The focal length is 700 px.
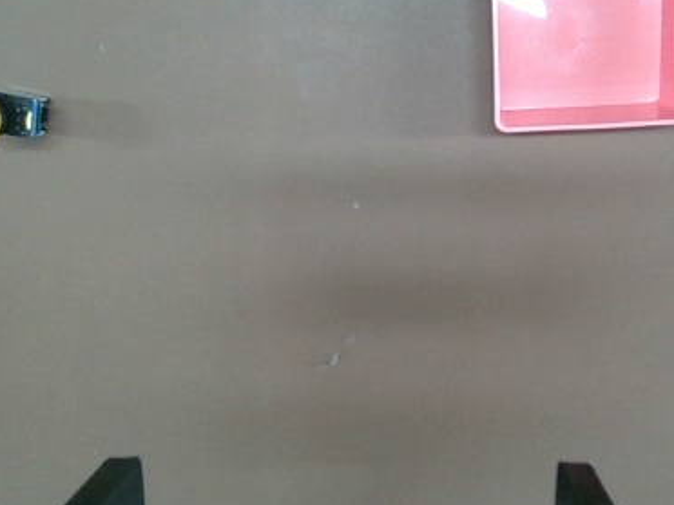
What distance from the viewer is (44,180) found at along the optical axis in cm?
58.7

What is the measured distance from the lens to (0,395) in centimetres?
64.5

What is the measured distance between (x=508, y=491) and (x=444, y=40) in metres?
0.394

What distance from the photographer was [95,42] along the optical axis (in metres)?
0.552

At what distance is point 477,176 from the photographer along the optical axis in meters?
0.549

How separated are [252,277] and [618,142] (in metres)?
0.315

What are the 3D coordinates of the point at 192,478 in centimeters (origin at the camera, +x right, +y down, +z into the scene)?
(-12.7, 20.2, 64.9)

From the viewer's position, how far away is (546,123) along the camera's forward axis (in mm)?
487

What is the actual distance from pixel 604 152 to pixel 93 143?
40.6cm

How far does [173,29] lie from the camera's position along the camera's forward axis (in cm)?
54.3

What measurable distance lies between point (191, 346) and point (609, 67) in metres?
0.410

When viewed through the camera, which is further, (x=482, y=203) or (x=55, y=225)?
(x=55, y=225)

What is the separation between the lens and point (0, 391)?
64.4 cm

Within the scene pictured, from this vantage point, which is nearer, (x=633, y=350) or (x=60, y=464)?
(x=633, y=350)

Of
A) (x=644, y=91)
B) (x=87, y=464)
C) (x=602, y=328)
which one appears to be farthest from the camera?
(x=87, y=464)

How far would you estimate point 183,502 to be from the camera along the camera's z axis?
25.84 inches

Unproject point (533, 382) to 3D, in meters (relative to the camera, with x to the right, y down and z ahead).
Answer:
(0.168, 0.111, 0.591)

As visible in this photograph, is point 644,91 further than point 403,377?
No

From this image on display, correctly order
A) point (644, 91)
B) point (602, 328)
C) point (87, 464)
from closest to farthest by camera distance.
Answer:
point (644, 91) < point (602, 328) < point (87, 464)

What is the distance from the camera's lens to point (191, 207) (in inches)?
22.85

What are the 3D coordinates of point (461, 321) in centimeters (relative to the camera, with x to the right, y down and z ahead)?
(10.4, 5.7, 58.3)

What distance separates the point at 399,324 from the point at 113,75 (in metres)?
0.303
